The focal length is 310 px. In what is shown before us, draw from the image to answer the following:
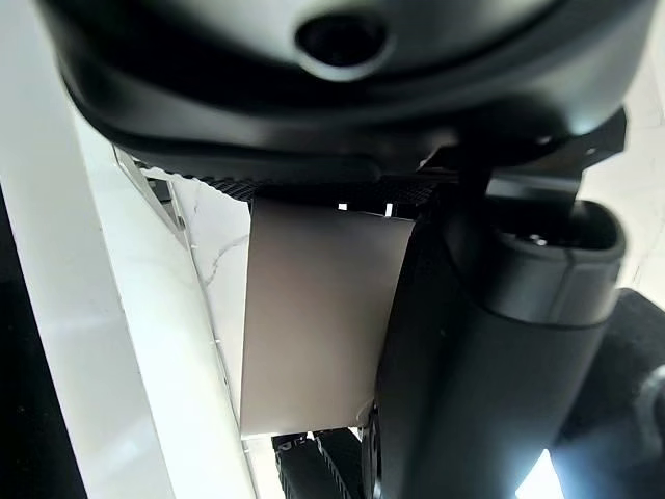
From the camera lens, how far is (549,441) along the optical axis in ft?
0.21

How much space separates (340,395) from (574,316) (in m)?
0.07

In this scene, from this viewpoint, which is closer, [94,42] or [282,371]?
[94,42]

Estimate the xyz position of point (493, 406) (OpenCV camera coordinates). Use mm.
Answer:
(30, 30, 65)

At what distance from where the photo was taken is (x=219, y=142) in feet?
0.19

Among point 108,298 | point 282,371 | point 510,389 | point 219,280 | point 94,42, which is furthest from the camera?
point 219,280

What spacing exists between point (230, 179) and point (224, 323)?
709 millimetres

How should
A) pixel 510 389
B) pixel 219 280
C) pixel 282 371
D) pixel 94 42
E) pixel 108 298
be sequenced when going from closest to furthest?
1. pixel 94 42
2. pixel 510 389
3. pixel 282 371
4. pixel 108 298
5. pixel 219 280

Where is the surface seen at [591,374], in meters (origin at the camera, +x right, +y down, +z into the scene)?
(0.048, 0.022, 0.062)

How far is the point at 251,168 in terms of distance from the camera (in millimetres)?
62

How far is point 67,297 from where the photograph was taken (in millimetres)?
179

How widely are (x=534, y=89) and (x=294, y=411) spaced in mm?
98

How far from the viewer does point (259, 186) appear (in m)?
0.08

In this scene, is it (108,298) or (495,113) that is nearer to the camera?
(495,113)

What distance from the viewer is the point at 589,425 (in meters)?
0.06

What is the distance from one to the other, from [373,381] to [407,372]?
0.076 ft

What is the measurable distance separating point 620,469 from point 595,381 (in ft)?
0.05

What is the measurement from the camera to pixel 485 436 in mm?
67

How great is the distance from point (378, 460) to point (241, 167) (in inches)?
3.40

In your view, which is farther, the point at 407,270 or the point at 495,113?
the point at 407,270

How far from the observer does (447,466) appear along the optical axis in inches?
2.82

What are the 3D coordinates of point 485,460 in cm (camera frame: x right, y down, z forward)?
(3.0, 4.4, 6.9)

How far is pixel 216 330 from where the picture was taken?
70.6 cm
